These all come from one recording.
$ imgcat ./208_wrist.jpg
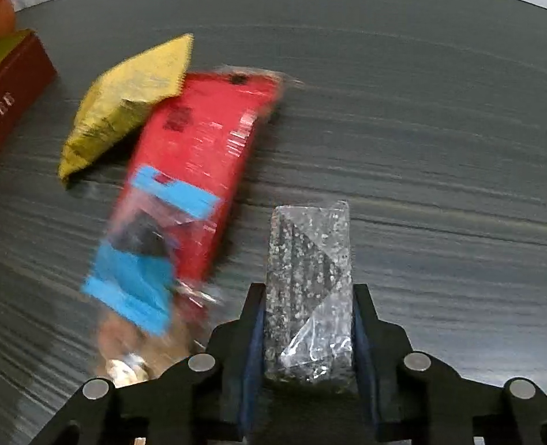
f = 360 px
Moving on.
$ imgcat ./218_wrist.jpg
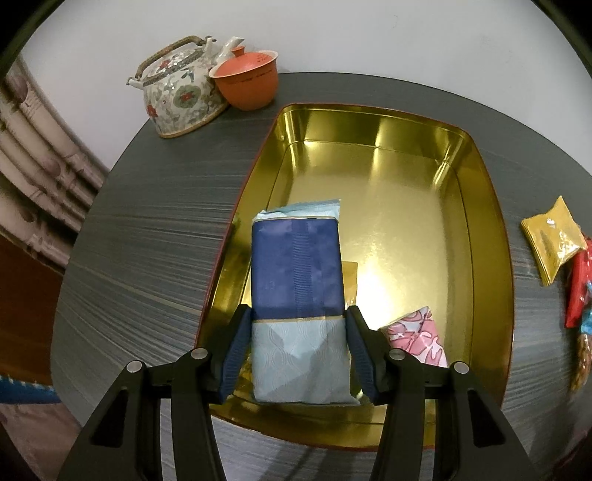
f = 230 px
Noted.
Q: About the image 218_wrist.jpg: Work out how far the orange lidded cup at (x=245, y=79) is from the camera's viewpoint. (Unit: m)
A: about 0.204 metres
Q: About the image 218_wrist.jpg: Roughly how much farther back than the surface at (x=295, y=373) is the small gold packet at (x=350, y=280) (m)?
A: about 0.036 metres
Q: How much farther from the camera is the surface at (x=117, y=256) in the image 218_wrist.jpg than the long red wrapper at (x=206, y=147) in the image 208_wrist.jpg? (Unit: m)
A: 0.052 metres
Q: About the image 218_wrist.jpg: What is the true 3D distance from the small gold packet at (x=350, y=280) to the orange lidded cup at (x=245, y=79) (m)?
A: about 0.240 metres
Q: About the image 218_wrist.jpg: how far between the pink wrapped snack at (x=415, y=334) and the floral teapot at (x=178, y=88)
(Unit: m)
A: about 0.342 metres
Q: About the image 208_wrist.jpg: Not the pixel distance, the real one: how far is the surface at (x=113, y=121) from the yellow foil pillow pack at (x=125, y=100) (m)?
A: about 0.013 metres
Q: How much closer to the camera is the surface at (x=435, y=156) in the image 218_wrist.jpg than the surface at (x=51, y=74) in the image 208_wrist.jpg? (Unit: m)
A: 0.070 metres
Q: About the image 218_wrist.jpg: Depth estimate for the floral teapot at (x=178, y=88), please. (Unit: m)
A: about 0.206 metres
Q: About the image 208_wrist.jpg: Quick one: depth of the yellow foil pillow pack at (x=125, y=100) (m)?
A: about 0.161 metres
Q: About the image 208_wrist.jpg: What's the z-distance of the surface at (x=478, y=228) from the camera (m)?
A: about 0.144 metres
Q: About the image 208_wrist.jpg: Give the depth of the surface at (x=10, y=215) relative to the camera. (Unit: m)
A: about 0.181 metres
